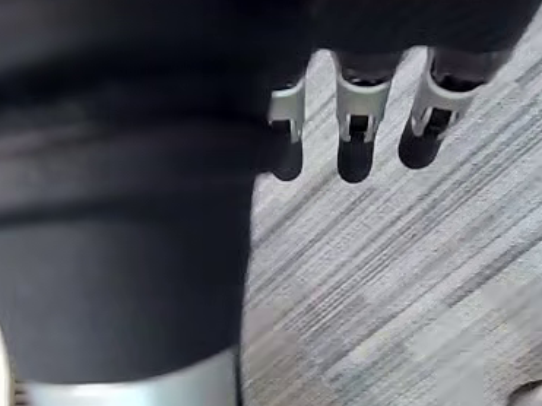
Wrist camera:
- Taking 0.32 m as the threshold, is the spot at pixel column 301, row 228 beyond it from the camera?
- yes
